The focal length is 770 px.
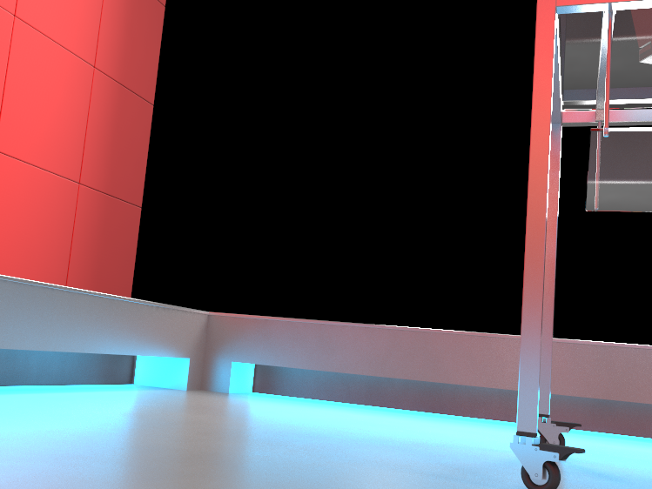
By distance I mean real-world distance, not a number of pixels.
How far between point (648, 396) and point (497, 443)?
667mm

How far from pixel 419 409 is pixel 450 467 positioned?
4.29 feet

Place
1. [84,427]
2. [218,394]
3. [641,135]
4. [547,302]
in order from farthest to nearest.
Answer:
1. [218,394]
2. [547,302]
3. [84,427]
4. [641,135]

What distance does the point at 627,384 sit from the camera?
83.1 inches

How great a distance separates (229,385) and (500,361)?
33.0 inches

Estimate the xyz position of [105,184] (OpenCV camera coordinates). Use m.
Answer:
(-0.95, -0.26, 3.29)

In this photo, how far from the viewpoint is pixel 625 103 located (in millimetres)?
1537

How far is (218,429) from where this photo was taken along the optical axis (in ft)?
4.52

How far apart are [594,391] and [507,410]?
12.6 inches

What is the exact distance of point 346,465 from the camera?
3.53ft

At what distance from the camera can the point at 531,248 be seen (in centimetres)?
104

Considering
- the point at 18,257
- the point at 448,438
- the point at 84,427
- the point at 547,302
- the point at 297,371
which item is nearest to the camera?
the point at 84,427

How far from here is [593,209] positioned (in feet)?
5.01

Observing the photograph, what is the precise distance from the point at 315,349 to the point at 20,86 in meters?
1.45

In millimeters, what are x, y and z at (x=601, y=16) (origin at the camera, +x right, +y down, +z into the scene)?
(410, -340, 1177)

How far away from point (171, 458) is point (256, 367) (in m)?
1.67

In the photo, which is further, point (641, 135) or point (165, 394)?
point (165, 394)

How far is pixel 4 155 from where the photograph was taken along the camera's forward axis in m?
2.69

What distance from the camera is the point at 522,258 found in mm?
3028

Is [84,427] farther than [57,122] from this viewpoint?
No

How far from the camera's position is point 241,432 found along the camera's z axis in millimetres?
1357

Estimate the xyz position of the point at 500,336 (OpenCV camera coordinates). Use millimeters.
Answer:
(494, 261, 2224)

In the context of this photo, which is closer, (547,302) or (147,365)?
(547,302)
